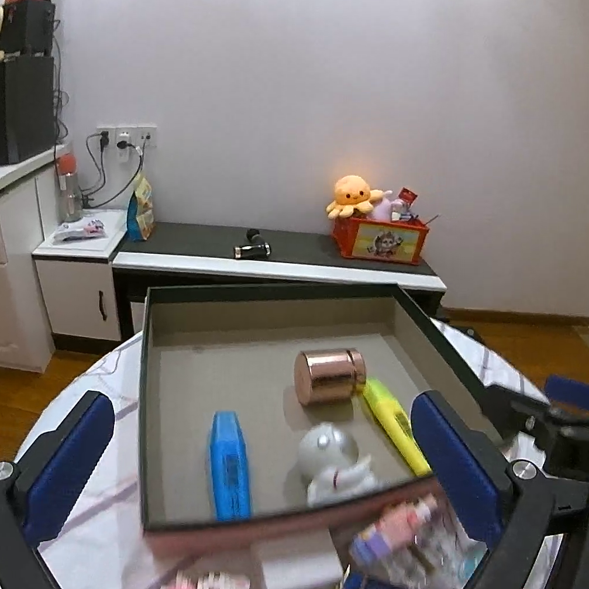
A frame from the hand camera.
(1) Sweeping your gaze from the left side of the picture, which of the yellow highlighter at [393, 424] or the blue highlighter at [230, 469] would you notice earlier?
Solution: The blue highlighter
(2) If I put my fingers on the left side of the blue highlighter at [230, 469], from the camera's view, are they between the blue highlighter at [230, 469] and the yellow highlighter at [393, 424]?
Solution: No
